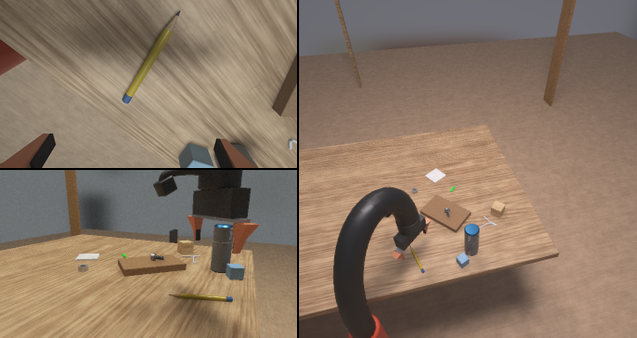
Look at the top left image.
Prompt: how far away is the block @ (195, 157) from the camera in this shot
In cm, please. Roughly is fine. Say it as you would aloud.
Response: Twenty-six centimetres

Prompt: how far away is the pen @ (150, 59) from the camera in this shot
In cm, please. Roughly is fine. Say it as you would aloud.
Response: Twenty-one centimetres

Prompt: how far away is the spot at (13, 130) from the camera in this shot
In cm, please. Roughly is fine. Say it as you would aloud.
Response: One hundred nineteen centimetres

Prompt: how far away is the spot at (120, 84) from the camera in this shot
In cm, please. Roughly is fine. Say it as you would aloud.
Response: Twenty-three centimetres

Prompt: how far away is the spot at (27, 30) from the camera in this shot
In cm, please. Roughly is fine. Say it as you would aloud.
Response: Twenty centimetres

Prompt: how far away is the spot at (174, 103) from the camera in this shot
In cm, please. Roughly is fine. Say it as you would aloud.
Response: Twenty-five centimetres

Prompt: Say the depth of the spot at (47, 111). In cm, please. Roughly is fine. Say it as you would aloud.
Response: One hundred twelve centimetres

